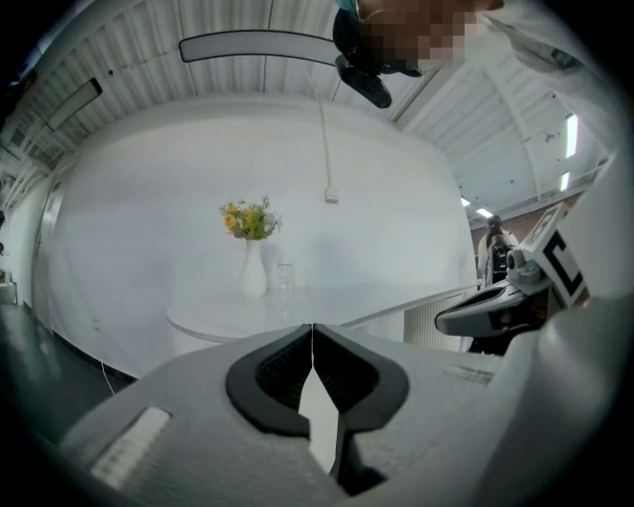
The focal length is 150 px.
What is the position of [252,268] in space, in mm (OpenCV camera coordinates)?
(-223, 59, 493)

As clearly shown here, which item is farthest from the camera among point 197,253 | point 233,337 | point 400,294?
point 197,253

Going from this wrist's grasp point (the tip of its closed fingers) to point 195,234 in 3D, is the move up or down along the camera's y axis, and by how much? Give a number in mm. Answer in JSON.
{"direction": "up", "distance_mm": 153}

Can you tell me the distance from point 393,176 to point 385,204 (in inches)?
14.08

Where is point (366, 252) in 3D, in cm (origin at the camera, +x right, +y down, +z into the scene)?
(32.8, 0.2, 96.4)

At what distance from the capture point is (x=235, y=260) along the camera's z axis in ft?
2.464

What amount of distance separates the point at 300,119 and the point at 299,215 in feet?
3.127

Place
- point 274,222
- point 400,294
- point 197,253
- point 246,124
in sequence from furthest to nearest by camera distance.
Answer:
point 246,124
point 197,253
point 274,222
point 400,294

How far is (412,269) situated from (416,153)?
4.729 ft

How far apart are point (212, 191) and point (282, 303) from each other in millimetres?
840

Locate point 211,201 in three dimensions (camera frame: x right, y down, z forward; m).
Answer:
(-0.628, -0.301, 0.764)

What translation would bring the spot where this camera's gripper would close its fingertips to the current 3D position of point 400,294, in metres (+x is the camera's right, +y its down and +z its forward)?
(0.273, 0.090, 0.341)

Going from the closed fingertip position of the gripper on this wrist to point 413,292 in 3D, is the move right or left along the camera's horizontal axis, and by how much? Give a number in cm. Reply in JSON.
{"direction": "right", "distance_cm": 32.7}

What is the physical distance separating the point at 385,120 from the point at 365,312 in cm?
223.9

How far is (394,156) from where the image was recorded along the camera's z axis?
4.132 feet

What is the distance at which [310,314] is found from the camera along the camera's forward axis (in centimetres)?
28.5

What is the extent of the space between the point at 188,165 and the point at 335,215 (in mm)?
1074

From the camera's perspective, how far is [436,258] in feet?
3.801

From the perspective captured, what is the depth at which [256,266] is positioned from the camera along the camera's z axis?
0.501 metres

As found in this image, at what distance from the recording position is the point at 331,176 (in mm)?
1002

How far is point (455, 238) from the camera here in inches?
52.07

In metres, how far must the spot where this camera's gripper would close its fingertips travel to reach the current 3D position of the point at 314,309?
0.228

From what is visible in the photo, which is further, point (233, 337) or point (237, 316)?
point (237, 316)

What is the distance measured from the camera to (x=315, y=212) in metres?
0.920

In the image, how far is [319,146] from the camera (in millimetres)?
1034

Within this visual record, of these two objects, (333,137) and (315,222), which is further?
(333,137)

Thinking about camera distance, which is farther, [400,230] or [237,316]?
[400,230]
